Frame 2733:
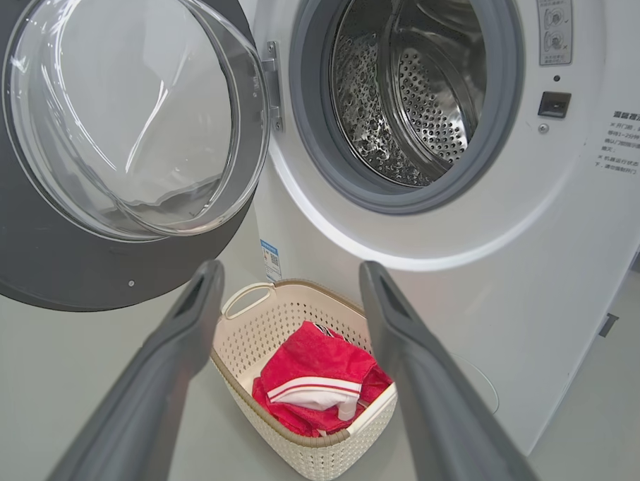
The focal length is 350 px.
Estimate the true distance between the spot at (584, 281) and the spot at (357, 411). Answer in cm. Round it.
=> 29 cm
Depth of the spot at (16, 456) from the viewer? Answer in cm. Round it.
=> 45 cm
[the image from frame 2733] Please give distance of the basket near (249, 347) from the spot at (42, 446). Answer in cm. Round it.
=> 36 cm
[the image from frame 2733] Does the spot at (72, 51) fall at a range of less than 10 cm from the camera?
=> No
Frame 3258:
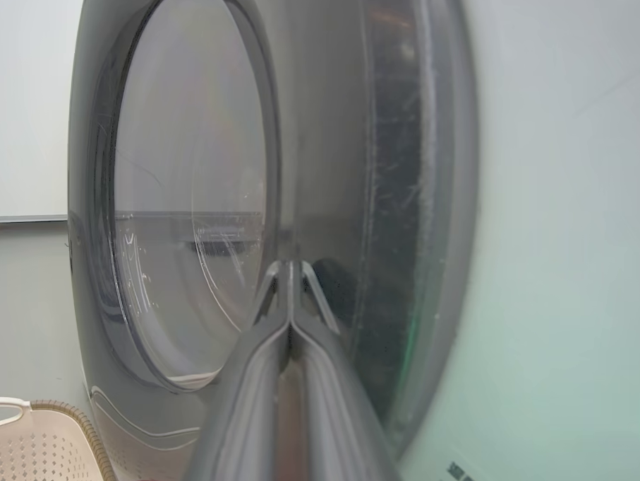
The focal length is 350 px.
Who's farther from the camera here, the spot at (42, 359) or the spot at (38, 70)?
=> The spot at (38, 70)
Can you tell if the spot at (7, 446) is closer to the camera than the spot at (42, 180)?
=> Yes
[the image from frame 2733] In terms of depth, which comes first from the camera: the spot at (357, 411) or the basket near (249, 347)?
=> The spot at (357, 411)
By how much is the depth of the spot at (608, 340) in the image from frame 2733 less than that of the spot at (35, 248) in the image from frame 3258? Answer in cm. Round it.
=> 23 cm
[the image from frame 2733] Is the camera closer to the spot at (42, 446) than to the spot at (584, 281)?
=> No
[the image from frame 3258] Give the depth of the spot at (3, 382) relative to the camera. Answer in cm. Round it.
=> 51 cm
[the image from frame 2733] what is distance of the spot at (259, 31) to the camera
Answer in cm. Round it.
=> 52 cm
